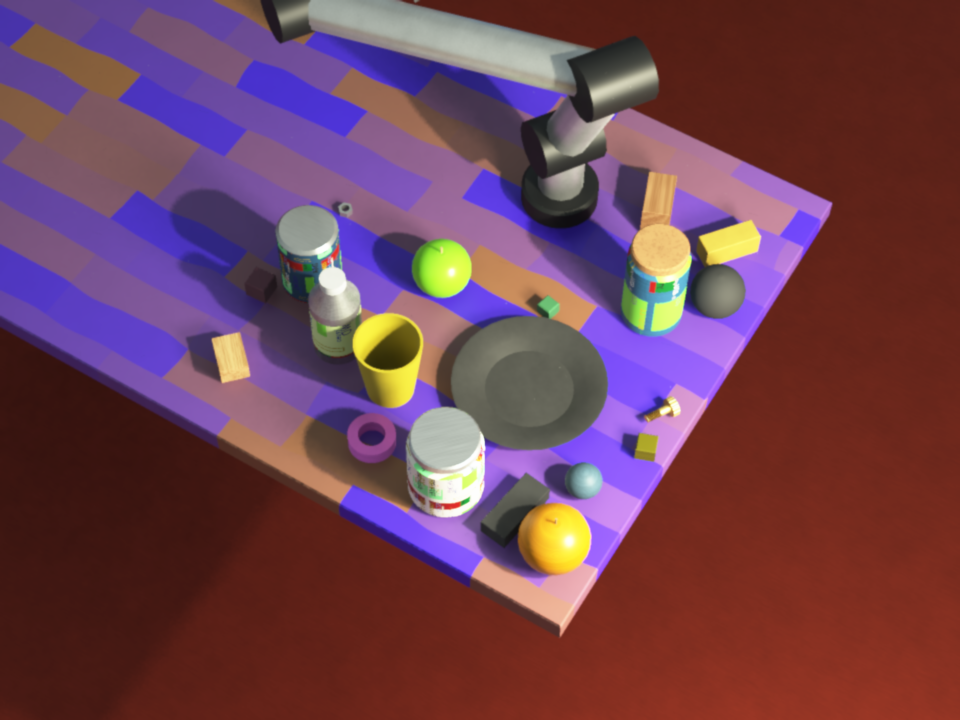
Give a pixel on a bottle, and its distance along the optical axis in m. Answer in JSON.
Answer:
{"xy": [334, 316], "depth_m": 2.308}

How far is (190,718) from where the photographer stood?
314.7 centimetres

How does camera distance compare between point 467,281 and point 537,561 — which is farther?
point 467,281

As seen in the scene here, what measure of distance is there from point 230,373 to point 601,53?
1.917 feet

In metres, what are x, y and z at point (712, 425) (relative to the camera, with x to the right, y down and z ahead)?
(0.400, 0.113, 3.438)

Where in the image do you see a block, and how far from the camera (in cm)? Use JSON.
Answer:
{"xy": [260, 285], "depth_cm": 241.8}

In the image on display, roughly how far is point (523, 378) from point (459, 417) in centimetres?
17.7

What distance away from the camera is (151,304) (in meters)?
2.435

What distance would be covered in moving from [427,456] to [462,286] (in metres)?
0.295

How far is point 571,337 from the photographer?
94.32 inches

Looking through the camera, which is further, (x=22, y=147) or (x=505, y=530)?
(x=22, y=147)

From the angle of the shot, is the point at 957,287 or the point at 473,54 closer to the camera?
the point at 473,54

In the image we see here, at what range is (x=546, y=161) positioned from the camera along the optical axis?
7.817 feet

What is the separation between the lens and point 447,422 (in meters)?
2.220

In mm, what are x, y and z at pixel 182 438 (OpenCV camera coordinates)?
(-508, 134, 3415)

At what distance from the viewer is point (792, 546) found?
331.6 cm

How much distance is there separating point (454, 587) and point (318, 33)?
1.023 meters

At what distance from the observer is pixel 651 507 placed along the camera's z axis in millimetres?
3353

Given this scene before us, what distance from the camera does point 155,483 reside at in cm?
336.9
